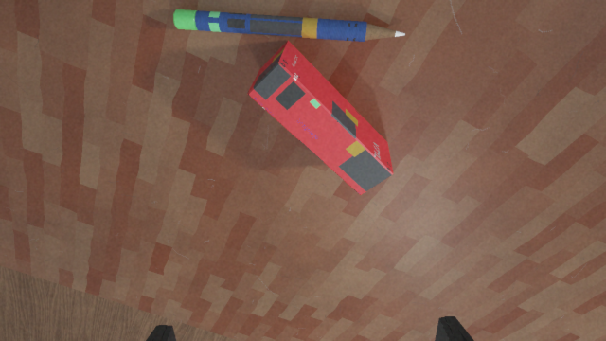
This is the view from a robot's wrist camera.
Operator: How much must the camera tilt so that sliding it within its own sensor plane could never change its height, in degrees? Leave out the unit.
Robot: 37
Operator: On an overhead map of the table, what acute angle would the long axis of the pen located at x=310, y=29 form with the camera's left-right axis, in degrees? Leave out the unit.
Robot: 2
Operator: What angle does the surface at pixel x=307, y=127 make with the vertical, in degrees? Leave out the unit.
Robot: 90
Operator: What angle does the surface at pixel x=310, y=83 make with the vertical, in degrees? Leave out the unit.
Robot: 0
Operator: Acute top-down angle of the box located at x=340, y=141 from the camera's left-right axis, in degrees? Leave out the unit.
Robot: 45
